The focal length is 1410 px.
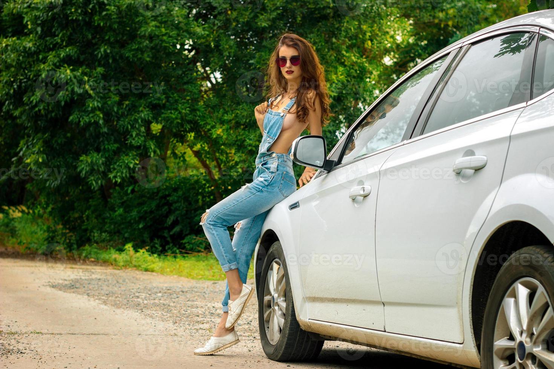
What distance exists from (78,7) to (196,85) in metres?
4.79

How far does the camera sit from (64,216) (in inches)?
1730

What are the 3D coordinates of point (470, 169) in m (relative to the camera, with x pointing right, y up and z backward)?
(0.75, 0.06, -5.49)

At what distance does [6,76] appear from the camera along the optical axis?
114ft

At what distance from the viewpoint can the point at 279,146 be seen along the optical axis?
1042 cm

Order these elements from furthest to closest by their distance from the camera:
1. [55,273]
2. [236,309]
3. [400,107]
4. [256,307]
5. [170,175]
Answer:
[170,175], [55,273], [256,307], [236,309], [400,107]

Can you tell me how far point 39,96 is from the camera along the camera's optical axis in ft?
110

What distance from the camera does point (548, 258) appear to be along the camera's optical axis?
15.0ft

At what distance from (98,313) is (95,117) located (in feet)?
57.1

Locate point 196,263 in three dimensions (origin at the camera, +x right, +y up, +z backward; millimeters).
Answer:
(-2023, -1976, -35406)

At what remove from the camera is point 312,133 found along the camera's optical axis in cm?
1027

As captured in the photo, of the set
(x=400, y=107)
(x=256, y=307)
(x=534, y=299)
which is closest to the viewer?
(x=534, y=299)

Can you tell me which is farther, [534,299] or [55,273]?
[55,273]

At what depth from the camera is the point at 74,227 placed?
1747 inches

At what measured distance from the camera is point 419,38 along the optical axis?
5275 centimetres

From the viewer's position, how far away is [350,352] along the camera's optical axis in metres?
11.1

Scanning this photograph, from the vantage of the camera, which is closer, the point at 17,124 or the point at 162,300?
the point at 162,300

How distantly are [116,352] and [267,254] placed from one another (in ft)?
4.36

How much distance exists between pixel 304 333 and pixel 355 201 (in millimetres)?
2172

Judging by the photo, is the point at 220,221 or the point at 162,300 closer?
the point at 220,221

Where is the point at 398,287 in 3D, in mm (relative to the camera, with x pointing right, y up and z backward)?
(553, -466, -6391)

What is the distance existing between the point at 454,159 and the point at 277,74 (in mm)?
5399

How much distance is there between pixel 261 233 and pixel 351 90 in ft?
87.0
